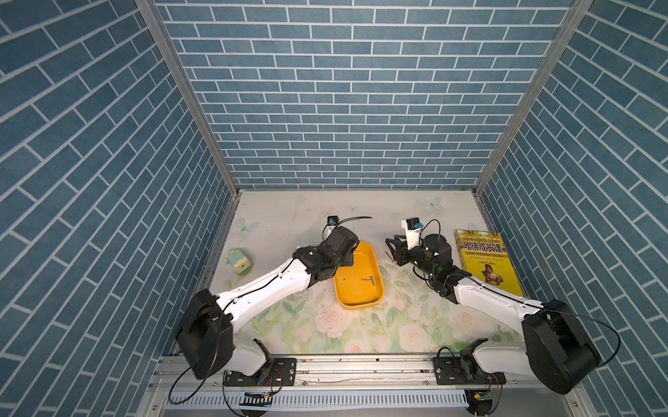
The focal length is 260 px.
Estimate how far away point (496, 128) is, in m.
1.023
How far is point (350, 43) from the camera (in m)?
0.789
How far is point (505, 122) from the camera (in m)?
1.011
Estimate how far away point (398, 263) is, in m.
0.771
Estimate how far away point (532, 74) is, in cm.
87.0
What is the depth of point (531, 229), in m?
0.925
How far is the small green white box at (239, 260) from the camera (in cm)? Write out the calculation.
Actual size ≈ 10.3 cm
Endpoints: (228, 252), (250, 269)
Size in the image = √((250 − 228)² + (269 − 252)²) = 28 px
Depth = focal length × actual size / size in the image = 260 × 10.3 / 28 = 95.6 cm
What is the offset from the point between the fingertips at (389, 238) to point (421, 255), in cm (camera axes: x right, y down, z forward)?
7.1, 3.7, -12.4
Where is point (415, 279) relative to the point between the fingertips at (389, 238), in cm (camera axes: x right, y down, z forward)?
11.0, 16.1, 8.9
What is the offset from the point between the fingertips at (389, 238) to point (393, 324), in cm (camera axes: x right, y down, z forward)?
1.1, 28.3, -1.2
